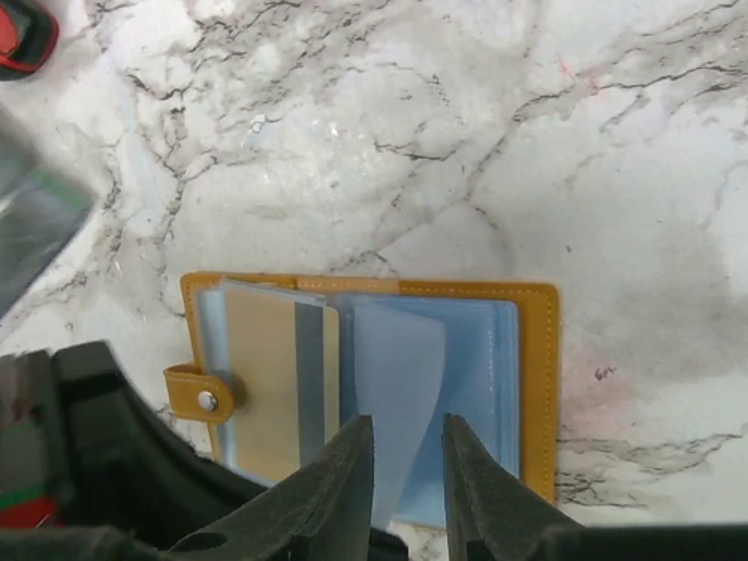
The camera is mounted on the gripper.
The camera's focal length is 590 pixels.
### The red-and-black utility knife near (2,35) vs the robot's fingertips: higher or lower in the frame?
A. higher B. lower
A. higher

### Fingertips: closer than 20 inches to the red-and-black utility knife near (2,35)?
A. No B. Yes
B. Yes

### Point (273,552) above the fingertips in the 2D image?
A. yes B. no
B. no

